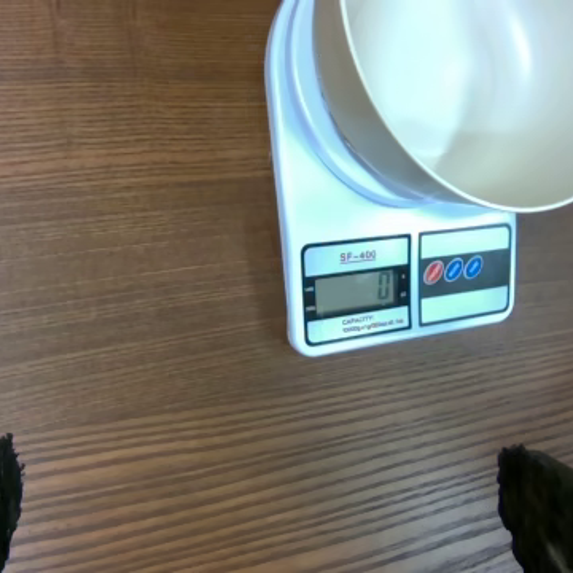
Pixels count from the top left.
Operator: Where is the white bowl at column 487, row 93 relative to my fingertips, in my own frame?
Robot: right 12 cm / up 4 cm / forward 23 cm
Operator: How far forward until the jaws are level with the display at column 360, row 292?
Robot: 18 cm
Operator: What about the white scale at column 400, row 260, within 14 cm of the jaw tips? Answer yes or no.
Robot: no
Operator: Estimate the left/right move needed to align the gripper with the display at column 360, row 292.
Robot: right 5 cm
